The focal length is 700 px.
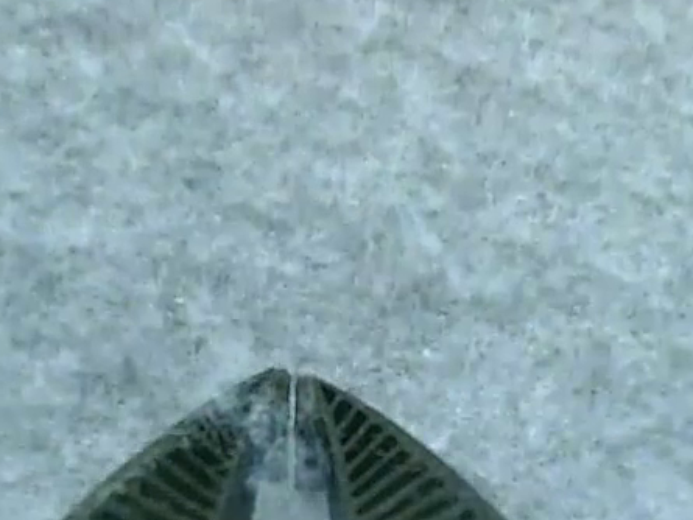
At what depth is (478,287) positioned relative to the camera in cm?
14.1

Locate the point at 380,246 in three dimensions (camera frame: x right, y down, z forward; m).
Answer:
(0.007, -0.003, 0.142)

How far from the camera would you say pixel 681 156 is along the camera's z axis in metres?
0.146

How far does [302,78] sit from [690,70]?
0.267 feet

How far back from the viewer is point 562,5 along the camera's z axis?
0.150 metres

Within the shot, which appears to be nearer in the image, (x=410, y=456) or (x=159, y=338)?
(x=410, y=456)

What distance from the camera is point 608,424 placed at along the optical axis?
13.8cm

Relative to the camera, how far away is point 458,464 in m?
0.137

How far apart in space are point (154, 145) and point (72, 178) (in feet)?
0.058

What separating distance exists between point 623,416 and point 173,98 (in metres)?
0.111

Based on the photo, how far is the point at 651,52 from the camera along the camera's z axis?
149 mm

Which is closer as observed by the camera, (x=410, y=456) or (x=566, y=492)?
(x=410, y=456)

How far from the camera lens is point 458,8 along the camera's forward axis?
0.150 m

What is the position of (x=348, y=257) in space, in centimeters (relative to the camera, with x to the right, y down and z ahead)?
(0.0, 0.0, 14.1)

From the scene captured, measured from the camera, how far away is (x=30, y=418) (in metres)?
0.135

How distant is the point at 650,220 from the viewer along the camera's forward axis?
0.144 meters

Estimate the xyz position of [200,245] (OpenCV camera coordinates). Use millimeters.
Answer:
(-29, -3, 141)

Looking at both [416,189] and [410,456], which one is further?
[416,189]

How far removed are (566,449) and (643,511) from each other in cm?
1.8

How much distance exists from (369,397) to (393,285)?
2.3 centimetres

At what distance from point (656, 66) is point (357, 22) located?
0.209 feet
